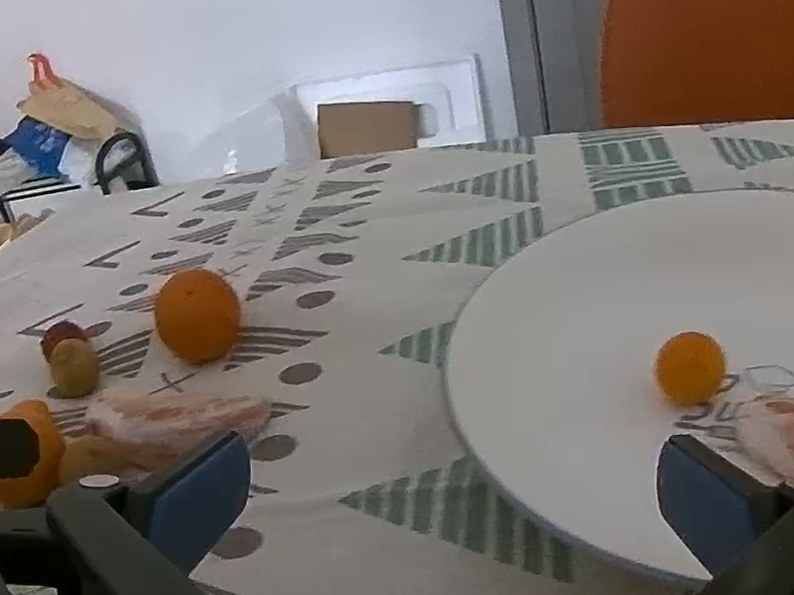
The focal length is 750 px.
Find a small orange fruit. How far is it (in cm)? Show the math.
Location: (198, 304)
Edges: (197, 269), (197, 364)
Size in pixels = 364 - 269 = 95 px
True size ~ 4.4 cm
Distance from the camera = focal length * true size / size in pixels = 750 * 4.4 / 95 = 34.7 cm
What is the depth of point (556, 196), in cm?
41.7
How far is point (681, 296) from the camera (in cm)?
28.8
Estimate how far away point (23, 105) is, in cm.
176.9
